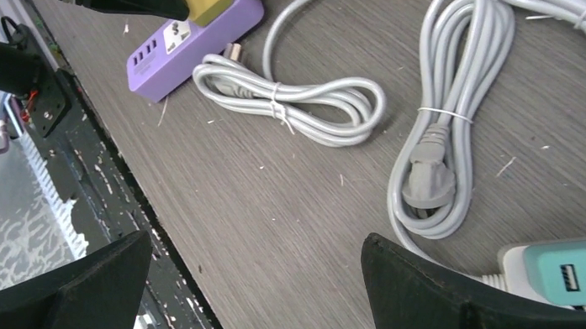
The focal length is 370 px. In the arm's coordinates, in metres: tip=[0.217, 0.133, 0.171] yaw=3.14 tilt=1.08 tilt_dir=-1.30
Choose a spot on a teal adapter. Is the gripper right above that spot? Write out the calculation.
Teal adapter: pixel (568, 273)
Spot straight below the gripper: (348, 243)
Error right in the picture ≈ 0.122 m
Error up in the picture ≈ -0.015 m
Picture right, in the arm's axes = (cos(yaw), sin(yaw)) = (cos(3.14), sin(3.14)) = (-1.000, 0.002)
Picture up, in the arm's axes = (-sin(yaw), cos(yaw)) = (-0.002, -1.000)
Move = error right × picture right + error up × picture up = 0.122 × (-1.000, 0.002) + (-0.015) × (-0.002, -1.000) = (-0.122, 0.015) m
New position = tip + move = (0.217, 0.133) + (-0.122, 0.015) = (0.095, 0.148) m
Distance to move = √((-0.122)² + 0.015²) = 0.123 m
Lined up (within 0.02 m)? 0.123 ≥ 0.02, so no
